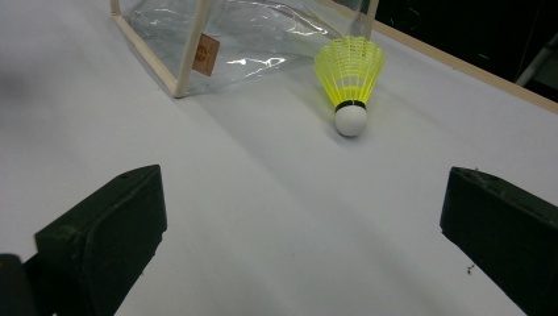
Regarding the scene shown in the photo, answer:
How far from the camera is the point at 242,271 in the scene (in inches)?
6.09

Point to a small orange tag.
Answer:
(205, 54)

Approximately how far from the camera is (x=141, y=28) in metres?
0.338

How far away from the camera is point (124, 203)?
0.212 feet

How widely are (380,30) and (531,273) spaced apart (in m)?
0.501

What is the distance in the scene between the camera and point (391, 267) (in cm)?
16.5

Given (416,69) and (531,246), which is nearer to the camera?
(531,246)

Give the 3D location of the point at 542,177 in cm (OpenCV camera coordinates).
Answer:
(21.8, 1.6, 23.5)

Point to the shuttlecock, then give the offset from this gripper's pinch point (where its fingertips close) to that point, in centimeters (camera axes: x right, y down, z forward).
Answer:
[350,75], offset (5.2, -7.6, 12.9)

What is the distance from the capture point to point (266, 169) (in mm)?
209

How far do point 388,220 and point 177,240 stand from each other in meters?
0.133

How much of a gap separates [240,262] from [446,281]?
0.118 meters

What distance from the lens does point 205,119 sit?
0.241 metres

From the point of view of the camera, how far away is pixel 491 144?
0.259 metres

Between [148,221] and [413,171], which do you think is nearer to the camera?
[148,221]

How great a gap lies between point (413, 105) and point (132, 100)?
0.268m

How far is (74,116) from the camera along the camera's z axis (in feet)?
0.741

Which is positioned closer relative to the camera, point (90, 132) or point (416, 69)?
point (90, 132)

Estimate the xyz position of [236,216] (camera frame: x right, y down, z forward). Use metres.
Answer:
(-0.026, 0.037, 0.178)
